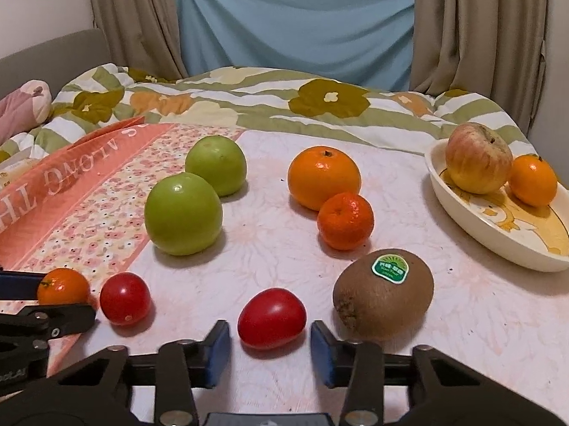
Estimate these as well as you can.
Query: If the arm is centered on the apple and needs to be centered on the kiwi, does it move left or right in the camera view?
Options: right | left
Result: left
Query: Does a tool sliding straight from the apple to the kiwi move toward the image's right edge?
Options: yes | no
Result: no
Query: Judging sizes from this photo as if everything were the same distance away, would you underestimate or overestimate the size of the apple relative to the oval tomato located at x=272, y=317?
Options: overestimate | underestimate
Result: underestimate
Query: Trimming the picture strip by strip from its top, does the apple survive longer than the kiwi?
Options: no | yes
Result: no
